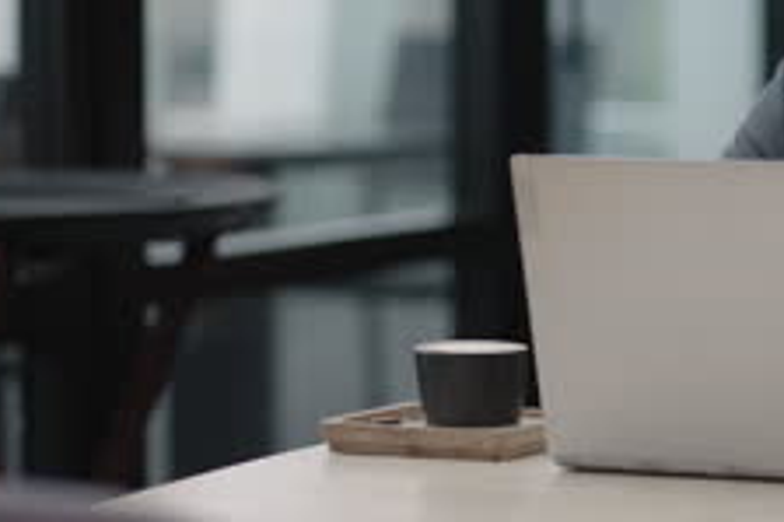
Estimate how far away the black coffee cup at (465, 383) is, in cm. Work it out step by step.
Endpoints: (417, 381), (530, 381)
Actual size ≈ 8.2 cm
Apparent size = 530 − 417 = 113 px
Focal length ≈ 4440 px
Distance = focal length × actual size / apparent size = 4440 × 8.2 / 113 = 322.2 cm
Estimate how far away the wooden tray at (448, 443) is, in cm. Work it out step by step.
Endpoints: (321, 427), (545, 436)
Actual size ≈ 16.0 cm
Apparent size = √((545 − 321)² + (436 − 427)²) = 224 px
Distance = focal length × actual size / apparent size = 4440 × 16.0 / 224 = 317.1 cm
